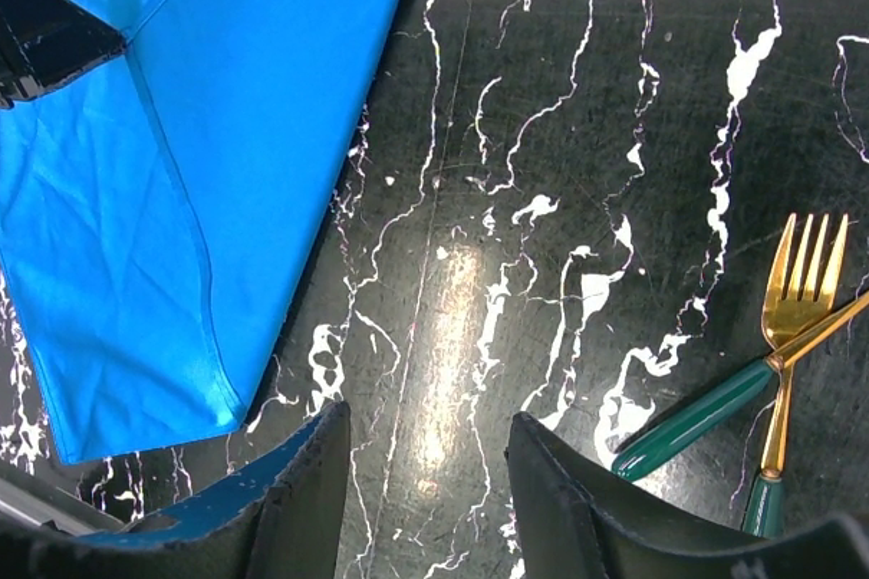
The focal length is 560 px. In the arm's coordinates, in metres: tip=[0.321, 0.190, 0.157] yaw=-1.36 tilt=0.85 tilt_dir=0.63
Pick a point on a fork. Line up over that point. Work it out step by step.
Fork: pixel (799, 302)
Where the gripper would land: (549, 356)
Offset right in the picture ≈ 0.104 m
Offset up in the picture ≈ 0.027 m
Picture right, in the arm's axes = (cos(yaw), sin(yaw)) = (cos(-1.36), sin(-1.36)) = (0.209, -0.978)
Picture up, in the arm's axes = (-sin(yaw), cos(yaw)) = (0.978, 0.209)
Move = offset right × picture right + offset up × picture up = 0.104 × (0.209, -0.978) + 0.027 × (0.978, 0.209) = (0.048, -0.096) m
Goal = tip + move = (0.321, 0.190) + (0.048, -0.096) = (0.369, 0.094) m
Distance to move = √(0.048² + (-0.096)²) = 0.107 m
Lined up before the move (within 0.02 m)? 0.107 ≥ 0.02, so no
